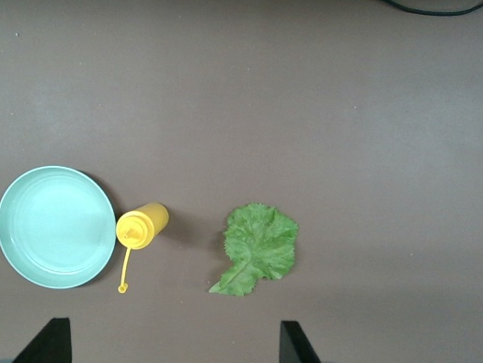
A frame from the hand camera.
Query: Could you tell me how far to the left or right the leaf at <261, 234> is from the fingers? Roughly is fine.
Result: Best guess: 0.11 m right.
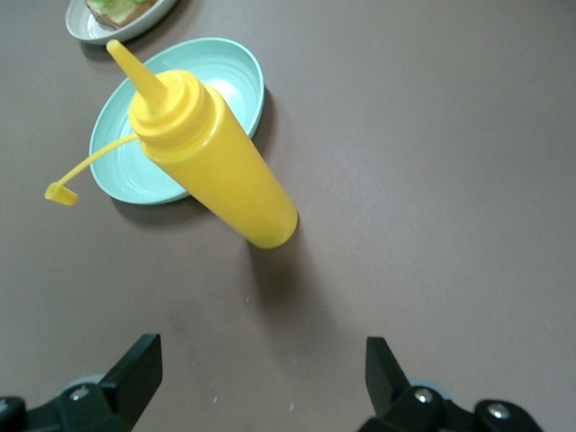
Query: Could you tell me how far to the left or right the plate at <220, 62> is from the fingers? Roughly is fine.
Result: Best guess: 0.06 m left.
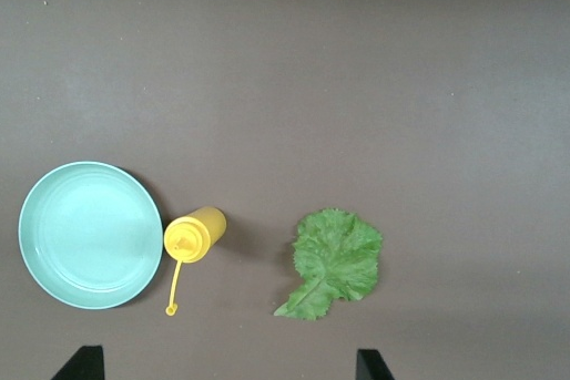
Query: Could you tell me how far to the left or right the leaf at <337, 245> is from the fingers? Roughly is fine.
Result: Best guess: 0.11 m right.
